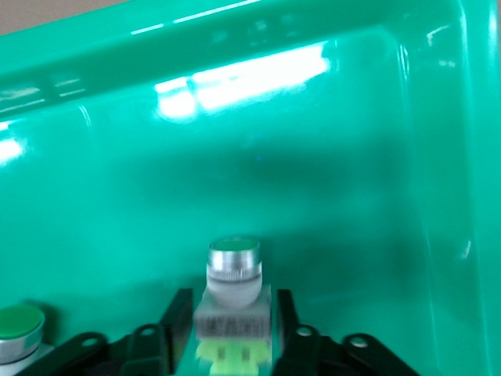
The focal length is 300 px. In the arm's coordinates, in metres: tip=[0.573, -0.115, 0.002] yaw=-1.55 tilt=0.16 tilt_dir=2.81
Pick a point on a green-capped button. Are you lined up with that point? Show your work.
Green-capped button: at (233, 294)
Where the gripper would land: (233, 306)
Gap right in the image ≈ 0.003 m
Gap up in the image ≈ 0.022 m
Image right, in the arm's axes = (cos(yaw), sin(yaw)) = (cos(-1.55), sin(-1.55)) = (0.021, -1.000)
Image up, in the arm's axes = (-sin(yaw), cos(yaw)) = (1.000, 0.021)
Move = gap right × image right + gap up × image up = 0.003 × (0.021, -1.000) + 0.022 × (1.000, 0.021) = (0.022, -0.003) m
Target = tip + move = (0.573, -0.115) + (0.022, -0.003) = (0.595, -0.118) m
Distance to move = √(0.022² + (-0.003)²) = 0.022 m
Lined up (within 0.02 m)? 0.022 ≥ 0.02, so no
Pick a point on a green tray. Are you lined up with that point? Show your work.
Green tray: at (313, 157)
Where the gripper would land: (233, 306)
Gap right in the image ≈ 0.043 m
Gap up in the image ≈ 0.079 m
Image right, in the arm's axes = (cos(yaw), sin(yaw)) = (cos(-1.55), sin(-1.55)) = (0.021, -1.000)
Image up, in the arm's axes = (-sin(yaw), cos(yaw)) = (1.000, 0.021)
Move = gap right × image right + gap up × image up = 0.043 × (0.021, -1.000) + 0.079 × (1.000, 0.021) = (0.080, -0.041) m
Target = tip + move = (0.573, -0.115) + (0.080, -0.041) = (0.653, -0.156) m
Distance to move = √(0.080² + (-0.041)²) = 0.090 m
Lined up (within 0.02 m)? 0.090 ≥ 0.02, so no
